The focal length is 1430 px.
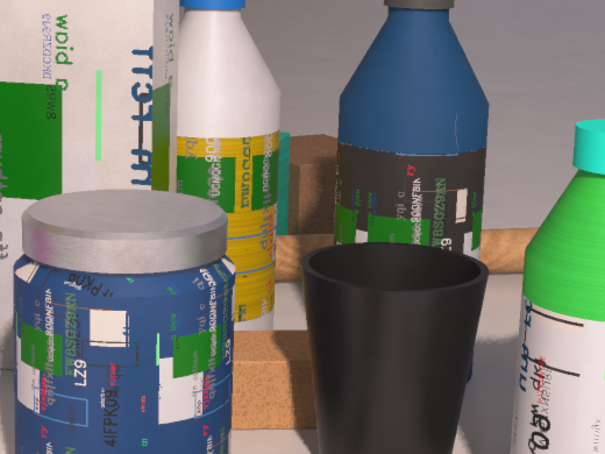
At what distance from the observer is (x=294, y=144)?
0.91 metres

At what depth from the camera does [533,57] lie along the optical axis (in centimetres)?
185.9

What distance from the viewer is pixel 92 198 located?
0.51 m

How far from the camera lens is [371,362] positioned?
0.50 metres

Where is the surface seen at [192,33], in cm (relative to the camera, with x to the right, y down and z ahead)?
(-4.9, -8.7, 64.1)

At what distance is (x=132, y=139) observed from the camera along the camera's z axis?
0.59m

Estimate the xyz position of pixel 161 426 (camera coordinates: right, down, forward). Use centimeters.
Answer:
(-4.7, 6.6, 47.3)

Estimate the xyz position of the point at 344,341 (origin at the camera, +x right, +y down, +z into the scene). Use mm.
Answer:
(15, 40, 501)

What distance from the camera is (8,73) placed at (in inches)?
23.46

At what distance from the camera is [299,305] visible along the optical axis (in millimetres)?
740

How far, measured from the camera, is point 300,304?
74.2 cm

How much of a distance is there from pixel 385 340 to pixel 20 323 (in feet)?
0.41

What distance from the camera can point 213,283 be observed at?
1.564 feet
